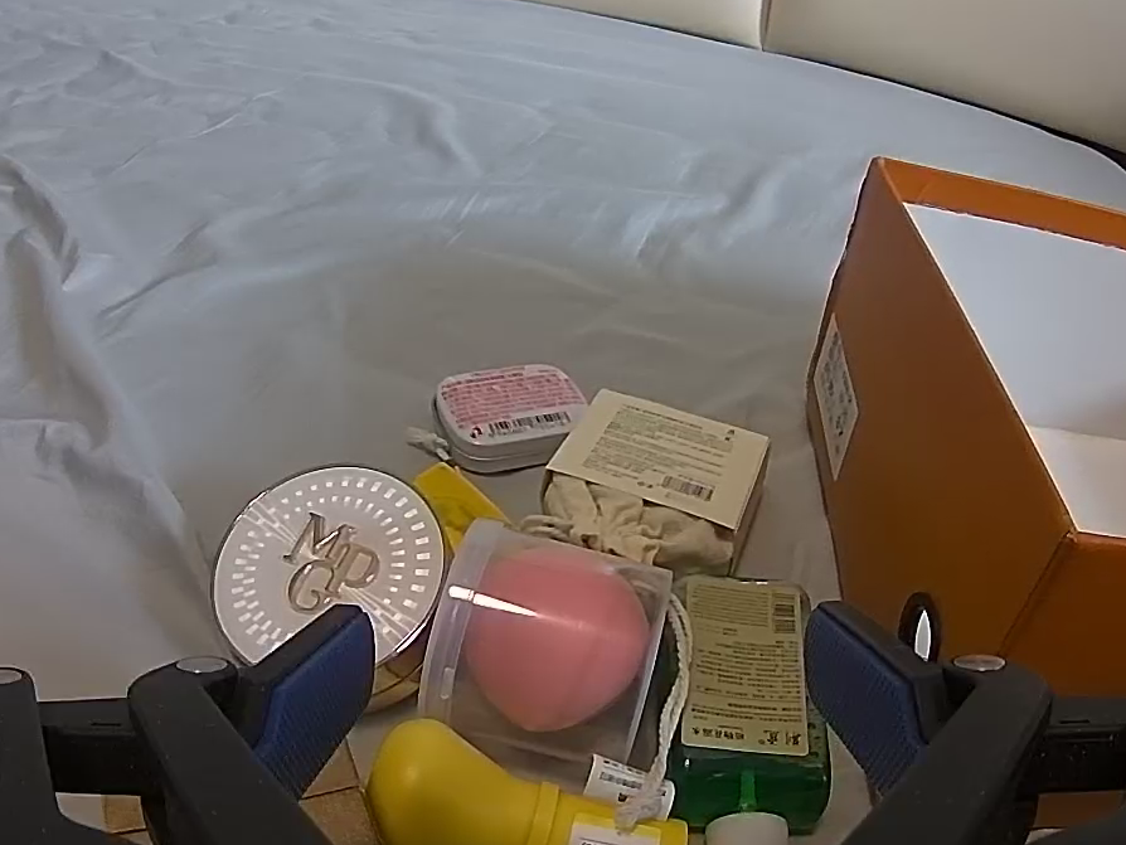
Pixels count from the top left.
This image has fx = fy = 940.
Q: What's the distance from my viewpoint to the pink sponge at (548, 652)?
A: Roughly 24.3 centimeters.
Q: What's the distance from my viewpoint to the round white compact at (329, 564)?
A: Roughly 26.6 centimeters.
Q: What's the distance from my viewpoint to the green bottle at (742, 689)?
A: Roughly 25.8 centimeters.
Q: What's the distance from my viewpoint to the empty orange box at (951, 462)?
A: Roughly 24.4 centimeters.
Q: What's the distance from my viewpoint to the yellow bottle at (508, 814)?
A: Roughly 21.7 centimeters.
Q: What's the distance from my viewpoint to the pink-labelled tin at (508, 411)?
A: Roughly 36.7 centimeters.
